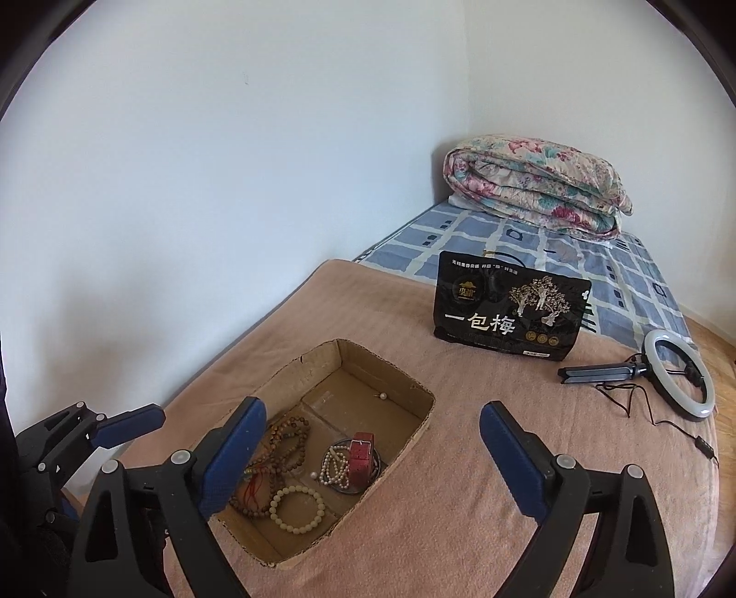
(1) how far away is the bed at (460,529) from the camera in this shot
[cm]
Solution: 22.9
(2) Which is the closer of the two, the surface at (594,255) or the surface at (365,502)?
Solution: surface at (365,502)
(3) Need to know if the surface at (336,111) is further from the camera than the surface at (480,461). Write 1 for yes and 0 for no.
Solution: 1
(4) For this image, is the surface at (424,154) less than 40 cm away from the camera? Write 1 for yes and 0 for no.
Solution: 0
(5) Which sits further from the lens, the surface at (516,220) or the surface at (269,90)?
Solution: surface at (516,220)
